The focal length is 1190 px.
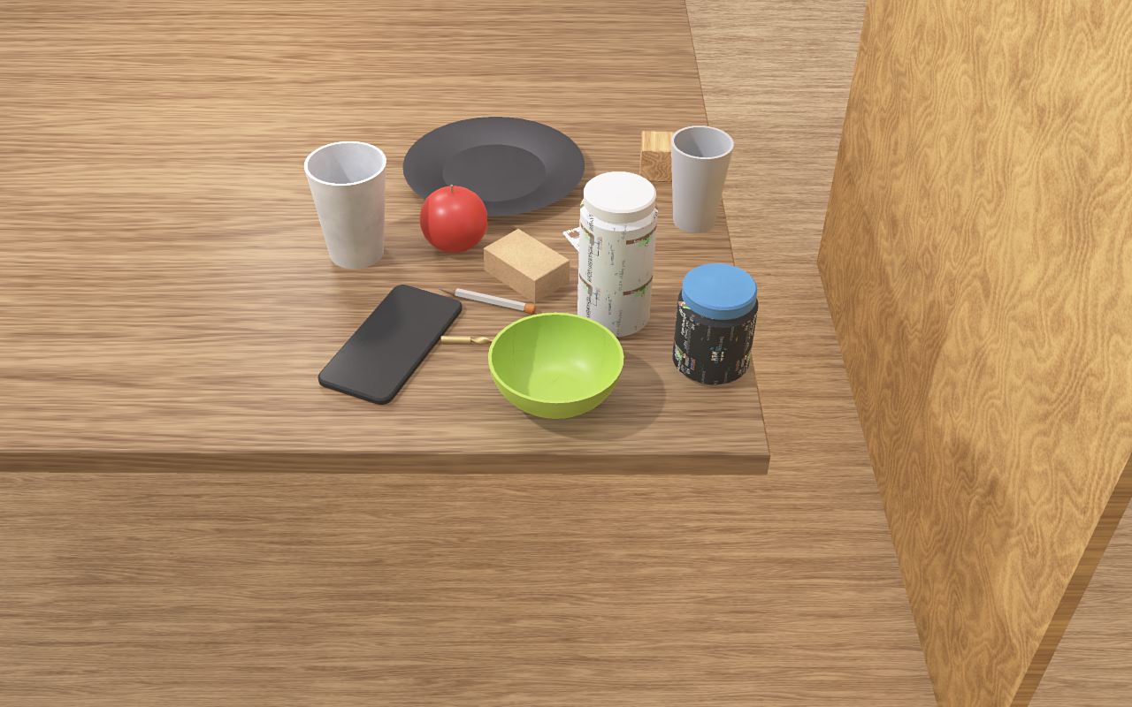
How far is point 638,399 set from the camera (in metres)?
1.106

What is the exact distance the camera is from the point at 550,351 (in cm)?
113.4

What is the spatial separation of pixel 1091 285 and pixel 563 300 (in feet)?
1.664

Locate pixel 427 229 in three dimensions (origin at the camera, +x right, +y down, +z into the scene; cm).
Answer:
(-14.4, -12.9, 123.8)

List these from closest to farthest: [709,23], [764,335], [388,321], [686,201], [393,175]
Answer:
[388,321]
[686,201]
[393,175]
[764,335]
[709,23]

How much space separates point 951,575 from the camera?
1.509 metres

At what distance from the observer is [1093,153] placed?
3.679ft

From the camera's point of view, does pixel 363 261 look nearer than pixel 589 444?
No

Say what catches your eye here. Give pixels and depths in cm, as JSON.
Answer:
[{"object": "jar", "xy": [715, 323], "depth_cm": 106.8}]

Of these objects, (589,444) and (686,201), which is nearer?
(589,444)

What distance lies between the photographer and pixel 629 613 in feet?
5.450

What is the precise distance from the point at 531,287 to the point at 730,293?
222 mm

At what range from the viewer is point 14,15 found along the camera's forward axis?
1668 mm

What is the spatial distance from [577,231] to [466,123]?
9.50 inches

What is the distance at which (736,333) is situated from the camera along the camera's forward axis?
1.076 m

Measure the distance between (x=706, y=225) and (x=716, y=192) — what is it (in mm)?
45

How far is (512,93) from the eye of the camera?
5.008ft

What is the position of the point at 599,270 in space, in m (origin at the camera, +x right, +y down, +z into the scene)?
(0.031, -0.078, 1.115)
